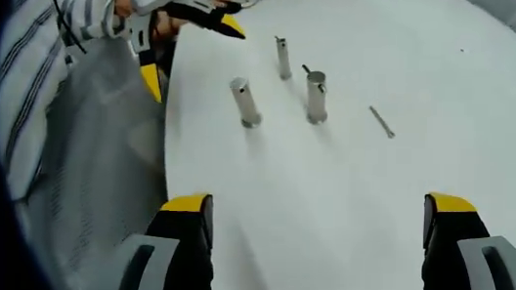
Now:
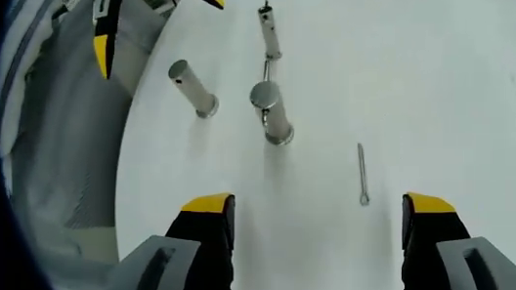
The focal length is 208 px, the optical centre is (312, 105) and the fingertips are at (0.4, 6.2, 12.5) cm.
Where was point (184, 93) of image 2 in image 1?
[239, 105]
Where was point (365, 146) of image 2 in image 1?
[376, 107]
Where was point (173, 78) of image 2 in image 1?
[236, 88]
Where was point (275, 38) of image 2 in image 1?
[287, 61]
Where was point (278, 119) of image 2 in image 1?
[318, 103]
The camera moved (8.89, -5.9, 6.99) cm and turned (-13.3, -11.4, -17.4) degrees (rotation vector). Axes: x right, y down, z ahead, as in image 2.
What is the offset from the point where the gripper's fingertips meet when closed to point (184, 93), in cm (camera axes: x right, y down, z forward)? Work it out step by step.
Same point in image 1: (239, 105)
Lens distortion: too large to triangulate
Depth ≈ 15.1 cm
Right of the camera ≈ -10.8 cm
Down from the camera ≈ -1.0 cm
From the fingertips = (right, down, depth) − fingertips = (-10.8, -1.0, 15.1) − (0.4, 6.2, 12.5) = (-11.2, -7.2, 2.6) cm
Between the fingers? no
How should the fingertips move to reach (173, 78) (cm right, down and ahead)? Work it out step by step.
Same point in image 1: (236, 88)
Lens distortion: too large to triangulate
Depth ≈ 13.3 cm
Right of the camera ≈ -10.7 cm
Down from the camera ≈ -2.1 cm
From the fingertips = (right, down, depth) − fingertips = (-10.7, -2.1, 13.3) − (0.4, 6.2, 12.5) = (-11.1, -8.3, 0.8) cm
Between the fingers? no
